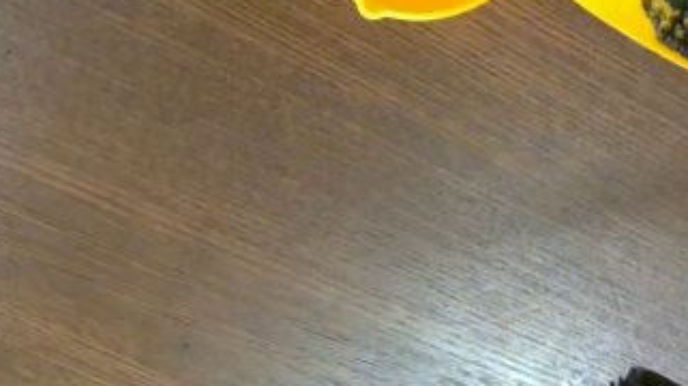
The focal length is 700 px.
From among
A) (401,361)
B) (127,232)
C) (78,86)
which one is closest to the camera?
(78,86)

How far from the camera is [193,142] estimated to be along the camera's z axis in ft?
0.704

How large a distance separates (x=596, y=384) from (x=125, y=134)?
0.621 ft

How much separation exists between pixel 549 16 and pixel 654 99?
0.044 m

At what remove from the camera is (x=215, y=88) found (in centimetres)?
20.8

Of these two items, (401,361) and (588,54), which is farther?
(401,361)

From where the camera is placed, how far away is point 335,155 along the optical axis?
0.220 m

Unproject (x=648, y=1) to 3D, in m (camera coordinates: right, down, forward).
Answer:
(0.082, -0.052, 0.191)

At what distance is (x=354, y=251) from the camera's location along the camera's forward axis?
0.768 ft

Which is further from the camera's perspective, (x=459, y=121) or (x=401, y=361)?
(x=401, y=361)

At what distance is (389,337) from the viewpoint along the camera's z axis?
24.9cm

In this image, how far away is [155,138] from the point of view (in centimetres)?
21.3

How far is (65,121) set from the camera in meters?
0.209

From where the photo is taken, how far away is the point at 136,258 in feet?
0.752

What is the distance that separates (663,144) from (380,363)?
0.392 feet

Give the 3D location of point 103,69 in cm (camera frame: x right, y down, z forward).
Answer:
(-7.2, -3.7, 20.3)

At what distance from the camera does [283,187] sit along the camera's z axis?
0.731ft

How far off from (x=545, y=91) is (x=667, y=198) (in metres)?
0.058

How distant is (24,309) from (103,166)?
0.204 ft

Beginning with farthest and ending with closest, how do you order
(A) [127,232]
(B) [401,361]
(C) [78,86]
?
(B) [401,361] > (A) [127,232] > (C) [78,86]

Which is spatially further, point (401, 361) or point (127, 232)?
point (401, 361)

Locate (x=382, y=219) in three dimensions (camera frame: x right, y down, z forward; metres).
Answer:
(0.012, 0.008, 0.230)

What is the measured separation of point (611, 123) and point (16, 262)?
198mm
